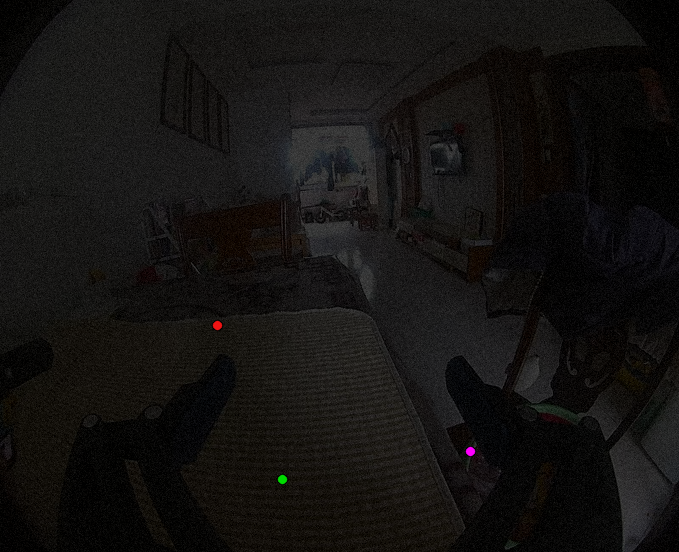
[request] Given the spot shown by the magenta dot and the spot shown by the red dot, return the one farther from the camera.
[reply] The spot shown by the red dot
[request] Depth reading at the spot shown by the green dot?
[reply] 0.182 m
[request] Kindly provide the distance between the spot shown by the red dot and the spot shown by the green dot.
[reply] 0.337 m
